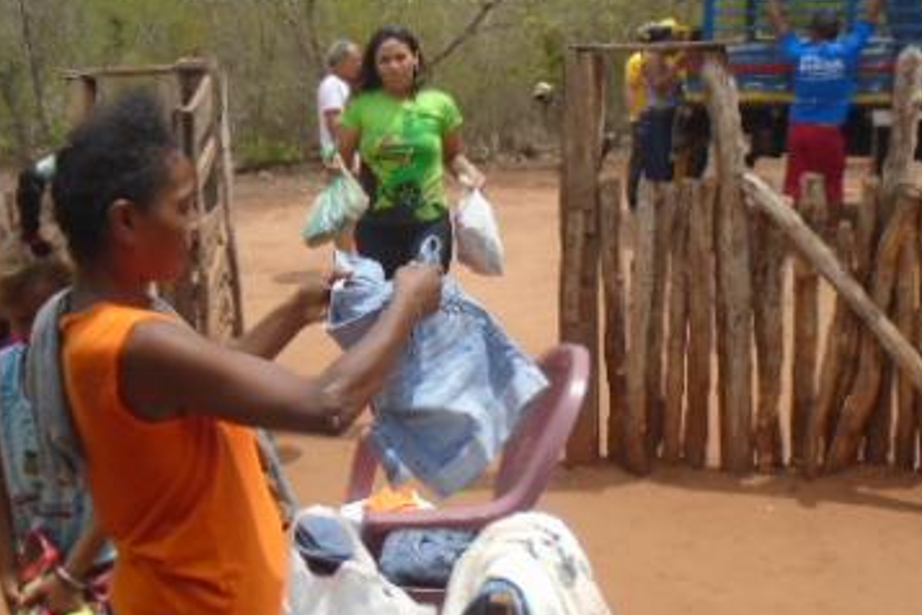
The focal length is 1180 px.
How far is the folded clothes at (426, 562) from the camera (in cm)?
227.7
